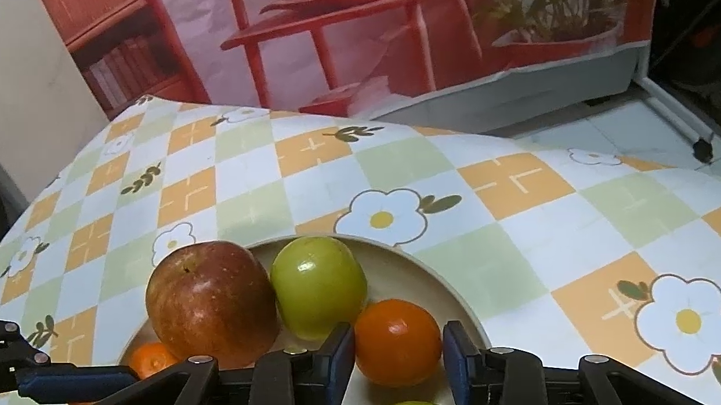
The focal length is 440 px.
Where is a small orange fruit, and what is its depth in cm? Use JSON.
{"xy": [397, 338], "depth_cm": 13.7}
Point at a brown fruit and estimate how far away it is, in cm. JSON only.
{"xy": [210, 302], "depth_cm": 16.9}
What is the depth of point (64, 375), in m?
0.140
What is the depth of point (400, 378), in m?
0.139
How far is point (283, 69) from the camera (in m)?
0.753
